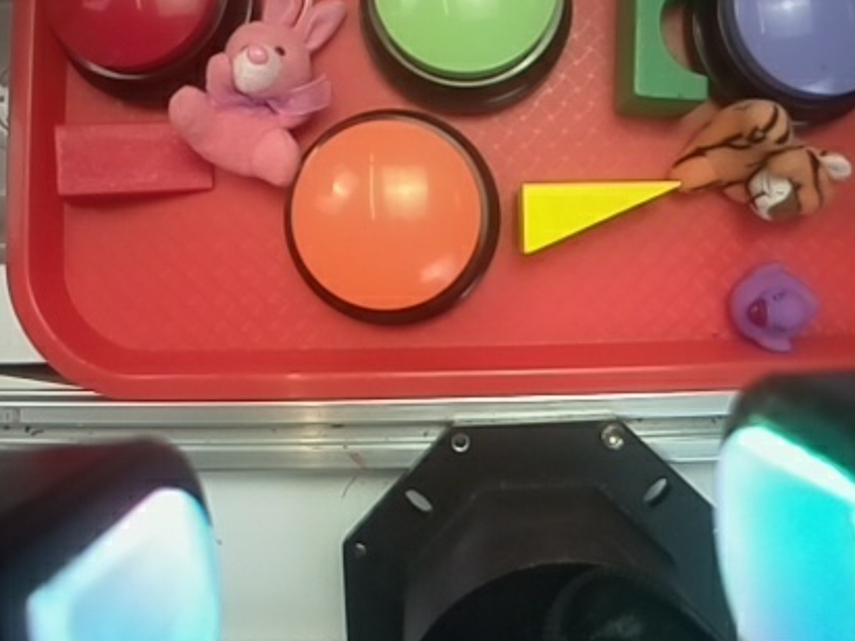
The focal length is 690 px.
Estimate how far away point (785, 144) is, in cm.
25.8
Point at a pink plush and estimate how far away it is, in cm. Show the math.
Position in the image: (265, 92)
Edges: (215, 163), (328, 1)
Apparent span = sqrt((328 - 215)^2 + (163 - 1)^2) = 198 px
Real span ≈ 7.9 cm
Depth = focal length * real span / apparent span = 690 * 7.9 / 198 = 27.5 cm
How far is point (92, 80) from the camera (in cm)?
27.0
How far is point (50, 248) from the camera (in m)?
0.272
